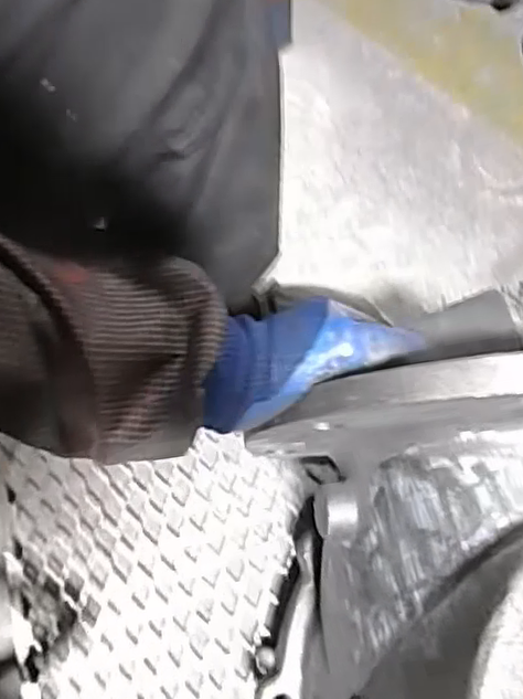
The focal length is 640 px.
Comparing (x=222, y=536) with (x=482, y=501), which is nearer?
(x=482, y=501)

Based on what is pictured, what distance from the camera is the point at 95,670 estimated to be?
576 millimetres

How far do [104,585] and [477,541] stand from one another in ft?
1.165

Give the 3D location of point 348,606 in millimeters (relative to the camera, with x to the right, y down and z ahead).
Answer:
(48, 140, 414)

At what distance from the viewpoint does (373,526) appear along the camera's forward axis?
38.9cm

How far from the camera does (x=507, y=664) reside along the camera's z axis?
0.292 metres

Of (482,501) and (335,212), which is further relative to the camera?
(335,212)

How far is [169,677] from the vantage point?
0.581 meters

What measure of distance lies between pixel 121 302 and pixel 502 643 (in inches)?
8.52

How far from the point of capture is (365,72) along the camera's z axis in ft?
2.370

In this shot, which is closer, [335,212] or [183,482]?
[183,482]

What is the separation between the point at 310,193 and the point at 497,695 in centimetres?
49.8

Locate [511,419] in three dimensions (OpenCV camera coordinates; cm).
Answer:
(12.4, 3.0, 34.3)

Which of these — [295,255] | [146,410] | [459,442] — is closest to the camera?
[146,410]

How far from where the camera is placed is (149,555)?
59.8cm

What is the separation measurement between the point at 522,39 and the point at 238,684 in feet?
2.335

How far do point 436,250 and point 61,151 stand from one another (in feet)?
1.496

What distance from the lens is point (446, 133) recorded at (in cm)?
70.2

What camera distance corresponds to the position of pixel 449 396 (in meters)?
0.304

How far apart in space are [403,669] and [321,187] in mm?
466

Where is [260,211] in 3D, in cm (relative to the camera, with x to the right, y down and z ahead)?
(-0.1, -10.2, 45.0)

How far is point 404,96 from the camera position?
717 mm

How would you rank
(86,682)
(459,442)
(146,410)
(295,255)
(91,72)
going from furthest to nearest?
(295,255)
(86,682)
(459,442)
(146,410)
(91,72)
